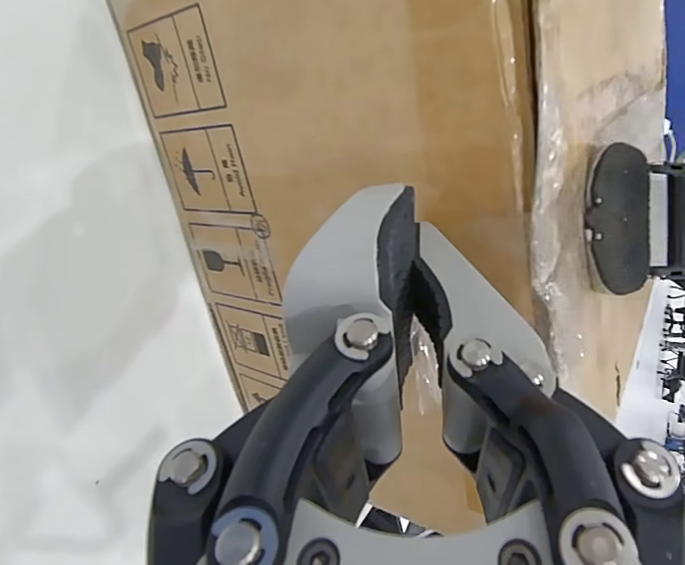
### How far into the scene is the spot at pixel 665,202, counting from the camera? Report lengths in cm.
about 17cm

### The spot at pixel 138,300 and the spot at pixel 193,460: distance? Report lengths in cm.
about 14cm

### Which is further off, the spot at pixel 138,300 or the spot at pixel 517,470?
the spot at pixel 138,300

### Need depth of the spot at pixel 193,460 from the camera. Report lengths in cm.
about 8cm

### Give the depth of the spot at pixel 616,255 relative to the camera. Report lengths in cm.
about 18cm

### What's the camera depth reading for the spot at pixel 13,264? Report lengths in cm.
about 17cm

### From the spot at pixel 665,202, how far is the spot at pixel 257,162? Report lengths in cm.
about 16cm

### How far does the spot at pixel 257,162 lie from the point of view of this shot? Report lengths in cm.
about 17cm

